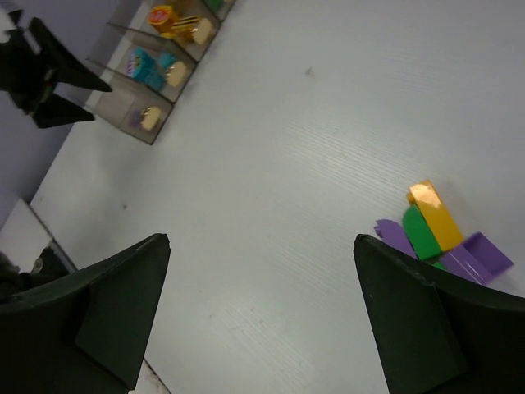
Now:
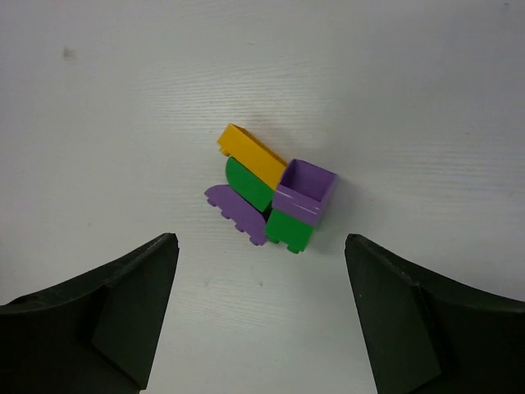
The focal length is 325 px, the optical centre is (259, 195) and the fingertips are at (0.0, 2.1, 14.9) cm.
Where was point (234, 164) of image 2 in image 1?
[414, 212]
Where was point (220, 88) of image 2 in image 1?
[425, 149]
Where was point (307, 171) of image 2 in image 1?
[487, 246]
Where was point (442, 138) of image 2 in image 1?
out of view
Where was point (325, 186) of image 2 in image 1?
[501, 267]
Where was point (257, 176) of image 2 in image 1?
[431, 231]
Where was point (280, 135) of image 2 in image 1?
[463, 206]
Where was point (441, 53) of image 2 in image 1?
out of view
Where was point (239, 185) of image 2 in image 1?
[411, 230]
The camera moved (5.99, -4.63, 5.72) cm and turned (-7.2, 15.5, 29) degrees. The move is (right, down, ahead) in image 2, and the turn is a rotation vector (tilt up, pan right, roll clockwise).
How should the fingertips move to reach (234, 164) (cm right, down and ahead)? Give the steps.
Same point in image 1: (414, 212)
Lens distortion: small
Corrected for the turn = (414, 212) rotated by (7.2, -15.5, -29) degrees = (301, 122)
Parallax in x = 301 - 234 = 67 px
Pixels from centre = 301 - 259 = 42 px
Depth = (focal length * move right - pixels from centre * move ahead) / parallax = (325 * 5.99 - 42 * 5.72) / 67 = (1946.75 - 240.24) / 67 = 1706.51 / 67 = 25.5 cm
Right of the camera = (x - centre x) * depth / focal length = (234 - 259) * 25.5 / 325 = -2.0 cm
Down from the camera = (y - centre y) * depth / focal length = (164 - 195) * 25.5 / 325 = -2.4 cm
From the fingertips = (right, down, depth) - fingertips = (-2.0, -2.4, 25.5) - (0.0, 2.1, 14.9) = (-2.0, -4.5, 10.6) cm
Between the fingers? no
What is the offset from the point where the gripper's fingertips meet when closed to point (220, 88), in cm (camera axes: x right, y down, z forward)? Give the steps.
Same point in image 1: (425, 149)
Lens distortion: small
Corrected for the turn = (425, 149) rotated by (7.2, -15.5, -29) degrees = (283, 62)
Parallax in x = 283 - 220 = 63 px
Pixels from centre = 283 - 259 = 24 px
Depth = (focal length * move right - pixels from centre * move ahead) / parallax = (325 * 5.99 - 24 * 5.72) / 63 = (1946.75 - 137.28) / 63 = 1809.47 / 63 = 28.7 cm
Right of the camera = (x - centre x) * depth / focal length = (220 - 259) * 28.7 / 325 = -3.4 cm
Down from the camera = (y - centre y) * depth / focal length = (88 - 195) * 28.7 / 325 = -9.4 cm
From the fingertips = (right, down, depth) - fingertips = (-3.4, -9.4, 28.7) - (0.0, 2.1, 14.9) = (-3.4, -11.5, 13.8) cm
Between the fingers? no
